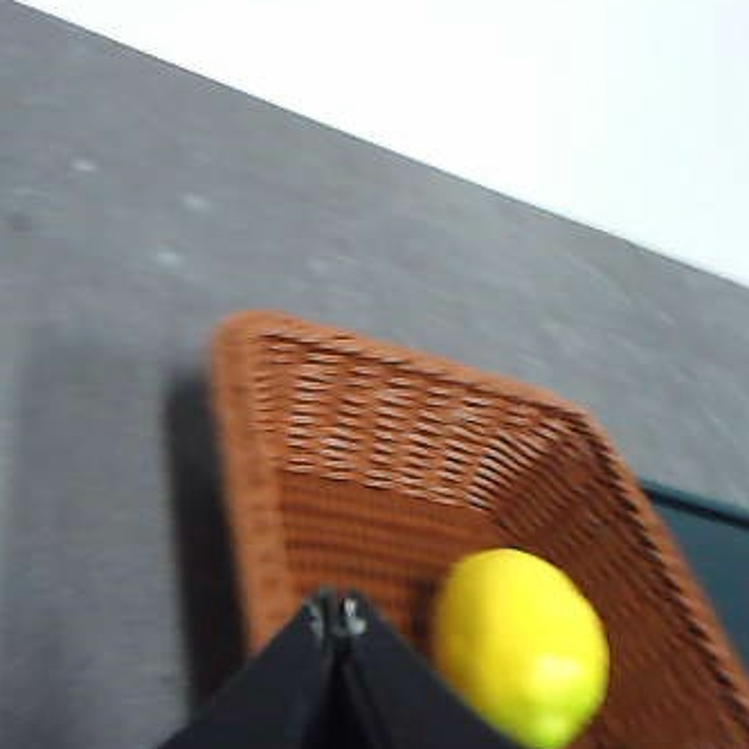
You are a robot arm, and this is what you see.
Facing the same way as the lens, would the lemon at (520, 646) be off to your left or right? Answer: right
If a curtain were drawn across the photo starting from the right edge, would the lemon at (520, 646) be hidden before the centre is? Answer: yes
